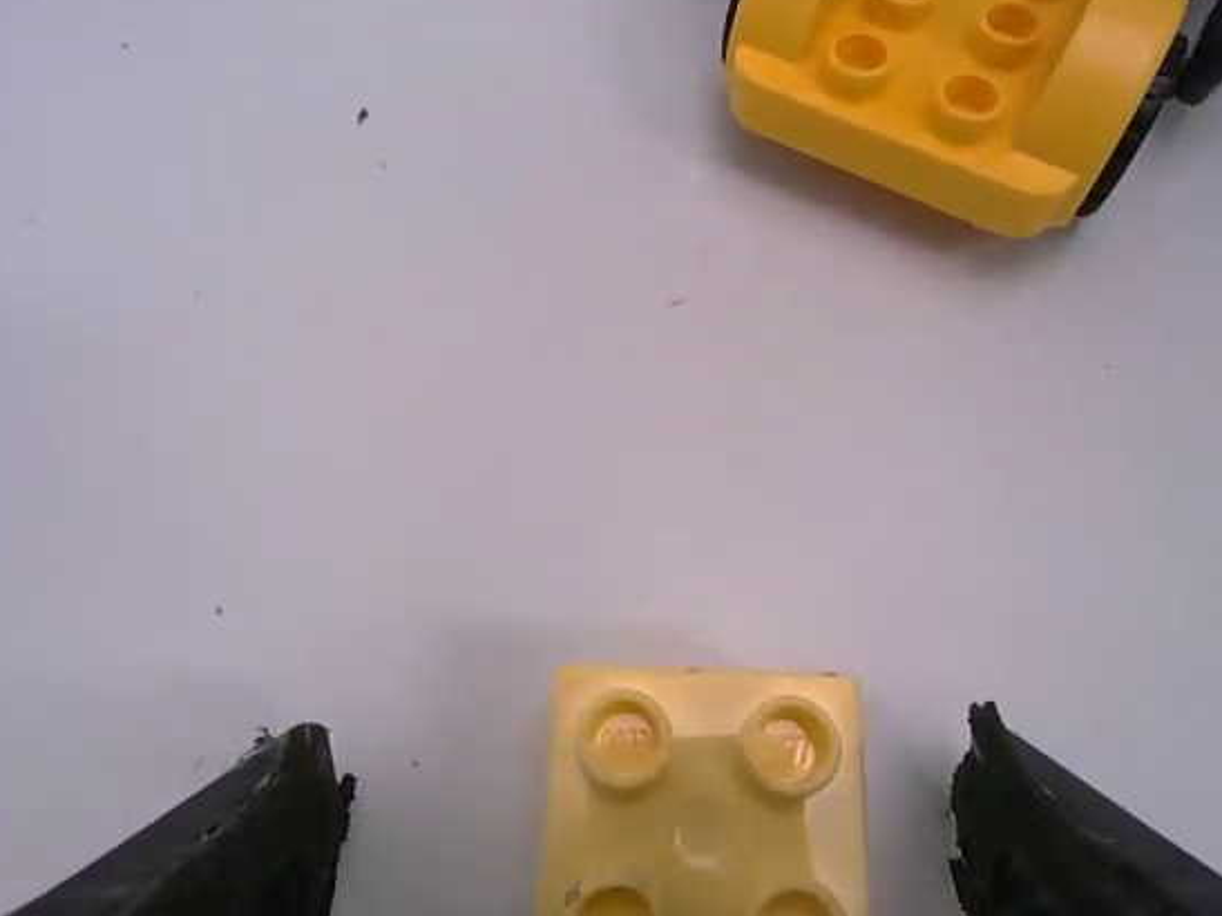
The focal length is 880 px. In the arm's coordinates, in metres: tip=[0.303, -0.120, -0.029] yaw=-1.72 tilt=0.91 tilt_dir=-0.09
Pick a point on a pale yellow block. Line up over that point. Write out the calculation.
Pale yellow block: at (707, 832)
Where the gripper would land: (642, 776)
Offset right in the image ≈ 0.007 m
Offset up in the image ≈ -0.006 m
Image right, in the arm's axes = (cos(yaw), sin(yaw)) = (cos(-1.72), sin(-1.72)) = (-0.149, -0.989)
Image up, in the arm's axes = (-sin(yaw), cos(yaw)) = (0.989, -0.149)
Move = offset right × image right + offset up × image up = 0.007 × (-0.149, -0.989) + (-0.006) × (0.989, -0.149) = (-0.007, -0.006) m
Goal = tip + move = (0.303, -0.120) + (-0.007, -0.006) = (0.296, -0.126) m
Length of the move = √((-0.007)² + (-0.006)²) = 0.009 m
Lined up to begin with (within 0.02 m)? 0.009 < 0.02, so yes
